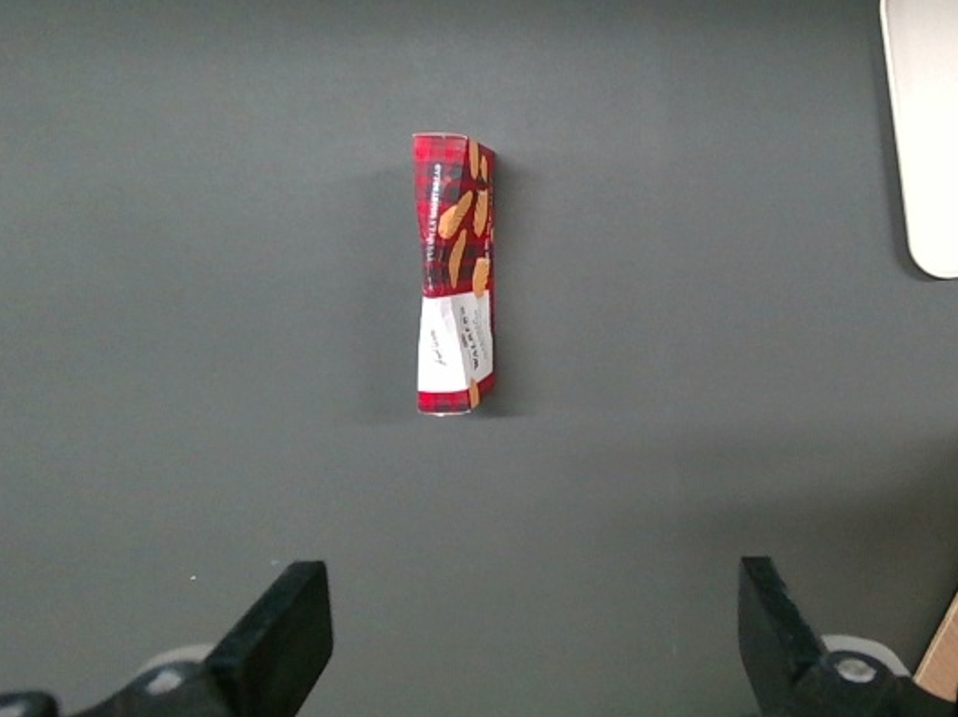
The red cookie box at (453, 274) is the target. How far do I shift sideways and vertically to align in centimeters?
8.5 centimetres to the left; 3.9 centimetres up.
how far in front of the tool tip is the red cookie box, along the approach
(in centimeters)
39.5 centimetres.
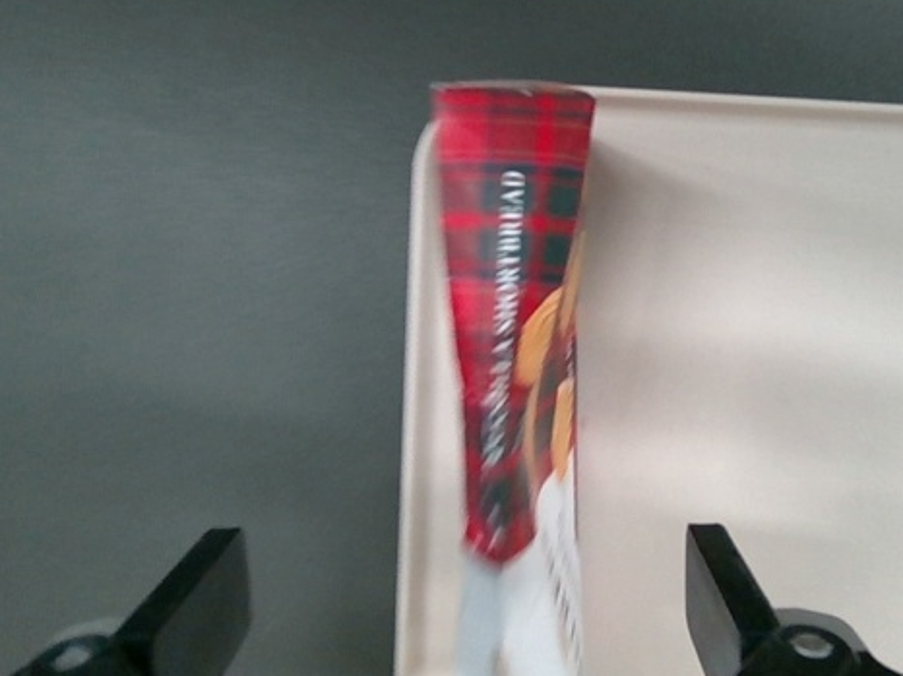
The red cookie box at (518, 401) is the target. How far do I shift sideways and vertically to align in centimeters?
1.3 centimetres to the right; 2.1 centimetres up.
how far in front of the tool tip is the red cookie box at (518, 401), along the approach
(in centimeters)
2.9 centimetres.
